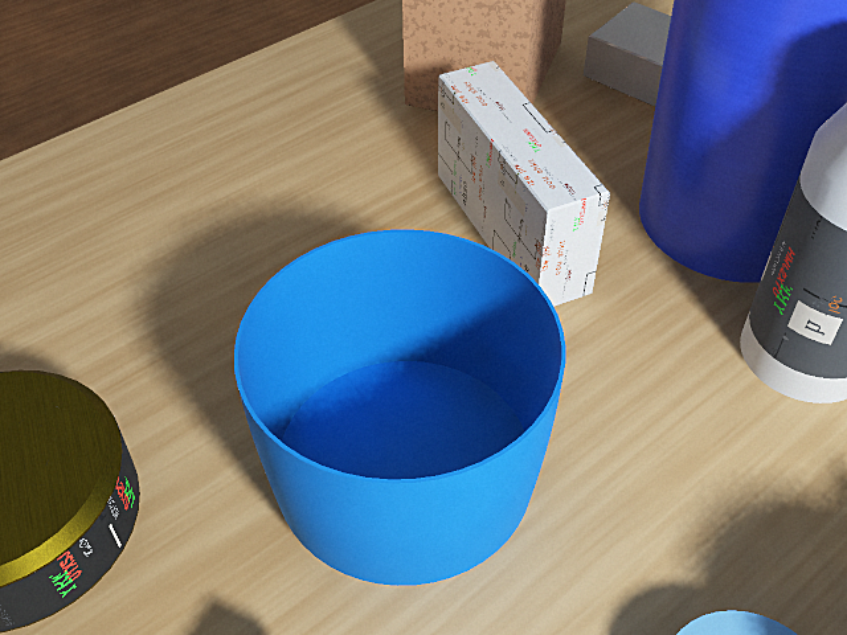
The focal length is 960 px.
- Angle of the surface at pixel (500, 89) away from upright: 90°
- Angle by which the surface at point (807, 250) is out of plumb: 0°
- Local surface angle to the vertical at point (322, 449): 90°
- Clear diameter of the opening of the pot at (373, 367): 99 millimetres
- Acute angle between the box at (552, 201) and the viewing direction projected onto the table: 24°
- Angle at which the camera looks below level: 48°
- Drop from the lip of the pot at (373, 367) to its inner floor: 65 millimetres
